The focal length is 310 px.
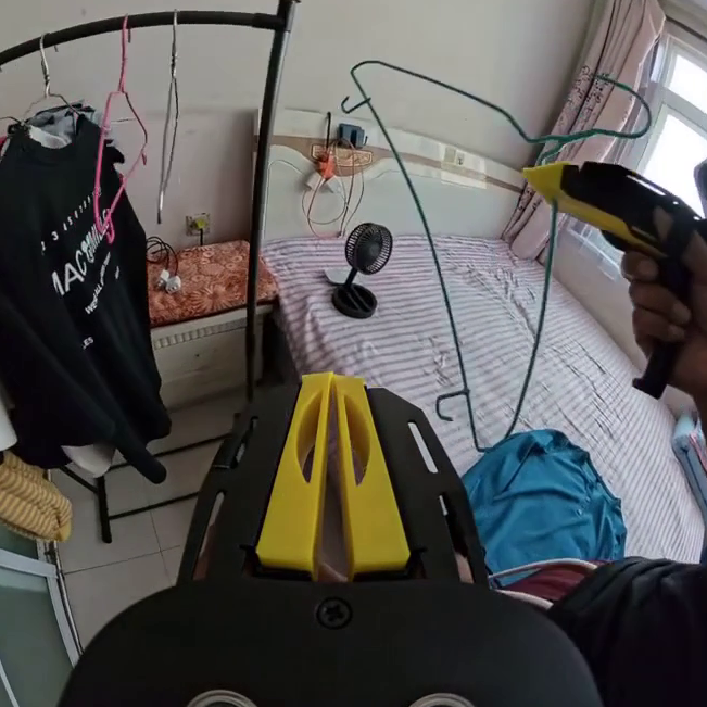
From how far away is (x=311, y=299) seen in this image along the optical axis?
1.214 meters

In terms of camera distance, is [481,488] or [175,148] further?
[175,148]

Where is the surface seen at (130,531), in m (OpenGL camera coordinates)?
(-0.982, -0.784, -0.980)

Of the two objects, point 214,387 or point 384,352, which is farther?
point 214,387

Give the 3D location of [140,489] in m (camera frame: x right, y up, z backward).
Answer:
(-0.989, -0.624, -1.118)

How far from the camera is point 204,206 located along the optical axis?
4.125 feet

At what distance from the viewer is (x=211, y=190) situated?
1.223 meters

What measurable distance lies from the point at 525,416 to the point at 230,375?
133.5cm

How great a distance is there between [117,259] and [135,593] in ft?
4.274

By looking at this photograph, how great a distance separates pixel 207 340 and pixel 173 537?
35.07 inches

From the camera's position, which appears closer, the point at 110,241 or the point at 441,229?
the point at 110,241

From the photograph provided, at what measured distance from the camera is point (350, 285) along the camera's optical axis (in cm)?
128.8

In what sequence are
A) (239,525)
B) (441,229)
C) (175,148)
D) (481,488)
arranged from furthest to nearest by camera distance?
(441,229), (175,148), (481,488), (239,525)

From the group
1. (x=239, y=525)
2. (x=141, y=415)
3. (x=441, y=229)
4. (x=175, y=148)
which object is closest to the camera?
(x=239, y=525)

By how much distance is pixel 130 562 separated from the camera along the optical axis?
894 mm

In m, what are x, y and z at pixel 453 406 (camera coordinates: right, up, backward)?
(0.363, -0.186, -1.067)

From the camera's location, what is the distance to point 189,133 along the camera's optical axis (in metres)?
0.996

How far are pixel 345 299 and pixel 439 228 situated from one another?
1.153 m

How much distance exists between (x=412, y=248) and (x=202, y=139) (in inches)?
49.77

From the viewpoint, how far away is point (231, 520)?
6.4 cm

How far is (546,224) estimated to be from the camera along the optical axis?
6.715ft

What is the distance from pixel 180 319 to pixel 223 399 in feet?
2.245

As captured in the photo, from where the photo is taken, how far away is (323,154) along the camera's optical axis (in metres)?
1.260
